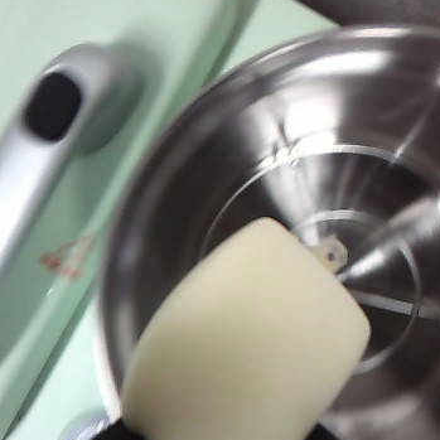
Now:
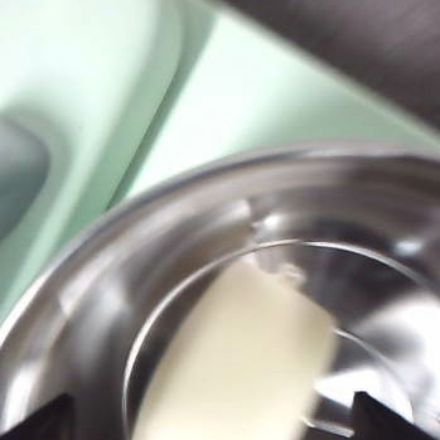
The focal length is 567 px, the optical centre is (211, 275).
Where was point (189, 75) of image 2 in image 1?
[244, 30]
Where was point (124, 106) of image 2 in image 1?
[199, 47]
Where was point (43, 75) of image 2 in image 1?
[140, 22]
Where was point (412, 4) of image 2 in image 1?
out of view
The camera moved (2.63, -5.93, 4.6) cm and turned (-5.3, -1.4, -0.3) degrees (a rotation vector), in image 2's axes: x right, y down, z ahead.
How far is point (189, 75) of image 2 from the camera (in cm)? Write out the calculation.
Match in image 1: (244, 30)
Lens distortion: small
With the camera's turn undone = (244, 30) rotated by (5.3, 1.4, 0.3) degrees = (261, -35)
Disparity in y = -35 − 75 = -110 px
Pixels from centre = -35 − 275 = -310 px
Depth = (focal length × move down − pixels from centre × move ahead) ÷ disparity = (567 × (-5.93) − (-310) × 4.6) ÷ (-110) = (-3362.31 − (-1426)) ÷ (-110) = -1936.31 ÷ (-110) = 17.6 cm
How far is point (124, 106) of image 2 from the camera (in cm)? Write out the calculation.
Match in image 1: (199, 47)
Lens distortion: small
With the camera's turn undone = (199, 47) rotated by (5.3, 1.4, 0.3) degrees = (214, -16)
Disparity in y = -16 − 106 = -122 px
Pixels from centre = -16 − 275 = -291 px
Depth = (focal length × move down − pixels from centre × move ahead) ÷ disparity = (567 × (-5.93) − (-291) × 4.6) ÷ (-122) = (-3362.31 − (-1338.6)) ÷ (-122) = -2023.71 ÷ (-122) = 16.6 cm
